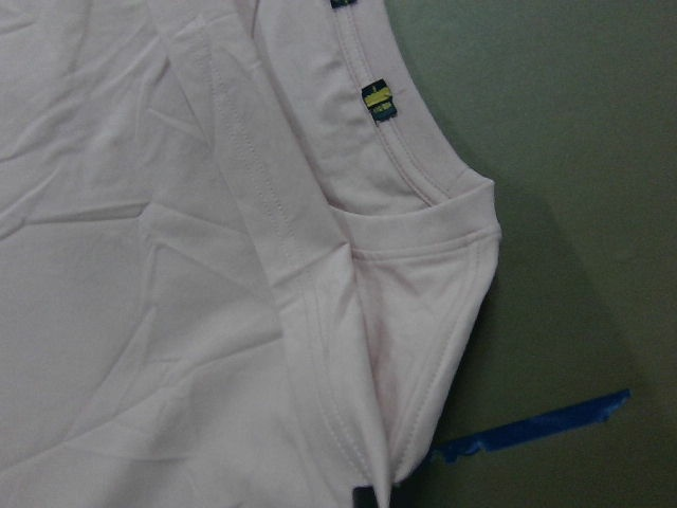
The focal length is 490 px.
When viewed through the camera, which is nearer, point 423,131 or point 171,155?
point 423,131

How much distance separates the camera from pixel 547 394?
0.215m

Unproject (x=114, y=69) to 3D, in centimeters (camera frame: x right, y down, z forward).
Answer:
(-11.4, -9.3, 24.8)

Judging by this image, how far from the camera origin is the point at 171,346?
0.804 feet

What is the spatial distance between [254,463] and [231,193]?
4.97 inches

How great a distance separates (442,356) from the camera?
192 millimetres

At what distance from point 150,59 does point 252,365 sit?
159 mm

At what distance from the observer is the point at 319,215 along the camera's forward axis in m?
0.226

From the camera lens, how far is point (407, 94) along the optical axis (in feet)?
0.731

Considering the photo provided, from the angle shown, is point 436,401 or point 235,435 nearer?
point 436,401

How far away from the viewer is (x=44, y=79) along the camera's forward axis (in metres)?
0.256

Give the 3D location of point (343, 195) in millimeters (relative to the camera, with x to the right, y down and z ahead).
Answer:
(2, -27, 228)

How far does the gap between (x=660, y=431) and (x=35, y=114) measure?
33.6cm

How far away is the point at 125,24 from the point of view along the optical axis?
0.246m

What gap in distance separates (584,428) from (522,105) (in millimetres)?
143

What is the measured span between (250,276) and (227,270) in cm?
1.2

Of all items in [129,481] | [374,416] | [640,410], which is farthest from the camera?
[129,481]

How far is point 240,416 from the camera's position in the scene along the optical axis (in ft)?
0.761

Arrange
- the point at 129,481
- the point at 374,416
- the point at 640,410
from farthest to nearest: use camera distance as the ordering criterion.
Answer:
the point at 129,481 → the point at 640,410 → the point at 374,416

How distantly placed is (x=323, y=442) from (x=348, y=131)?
13.6 cm

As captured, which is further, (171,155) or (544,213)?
(171,155)

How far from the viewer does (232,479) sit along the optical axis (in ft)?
0.738

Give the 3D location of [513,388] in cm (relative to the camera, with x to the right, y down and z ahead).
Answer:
(7.7, 6.1, 21.8)
